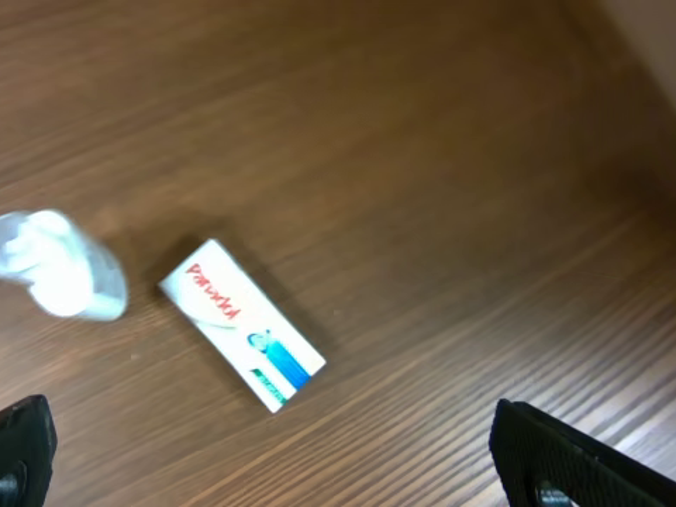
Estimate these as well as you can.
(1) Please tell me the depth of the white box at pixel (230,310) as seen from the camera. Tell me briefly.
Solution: Around 12.5 inches.
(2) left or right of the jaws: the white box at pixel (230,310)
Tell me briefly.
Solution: Going by the photo, left.
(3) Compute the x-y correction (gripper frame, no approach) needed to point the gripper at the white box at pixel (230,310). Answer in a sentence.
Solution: You'd move 1.5 inches to the left and 3.8 inches down.
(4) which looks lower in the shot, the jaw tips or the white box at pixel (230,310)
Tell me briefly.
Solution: In the shot, the jaw tips appear lower than the white box at pixel (230,310).
